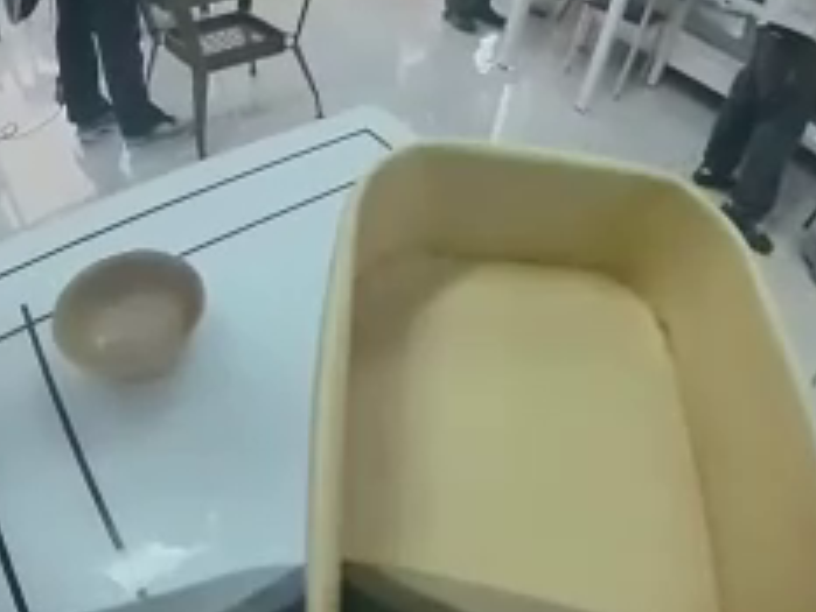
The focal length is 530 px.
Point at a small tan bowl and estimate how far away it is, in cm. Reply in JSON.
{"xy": [131, 316], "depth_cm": 41.8}
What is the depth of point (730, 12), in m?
2.67
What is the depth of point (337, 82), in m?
2.31
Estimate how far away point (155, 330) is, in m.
0.41
